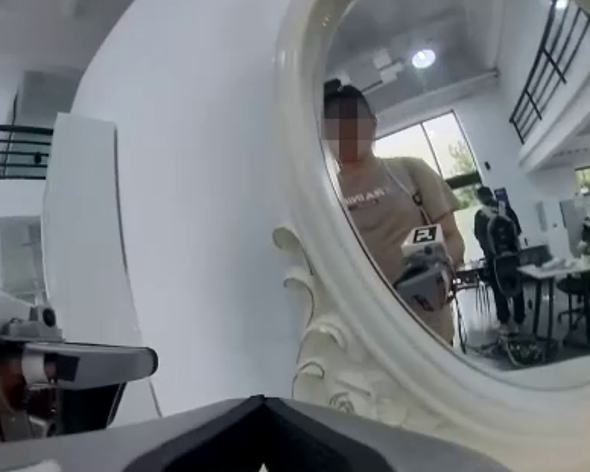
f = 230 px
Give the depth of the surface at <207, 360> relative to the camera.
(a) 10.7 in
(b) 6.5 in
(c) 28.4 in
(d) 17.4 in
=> d
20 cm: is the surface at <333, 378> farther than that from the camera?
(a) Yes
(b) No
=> a
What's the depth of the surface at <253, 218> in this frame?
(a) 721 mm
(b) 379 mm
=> b
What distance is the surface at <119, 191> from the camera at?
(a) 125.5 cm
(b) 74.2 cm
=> b
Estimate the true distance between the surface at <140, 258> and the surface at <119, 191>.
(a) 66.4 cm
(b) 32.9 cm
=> b
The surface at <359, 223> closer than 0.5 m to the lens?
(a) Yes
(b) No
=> a
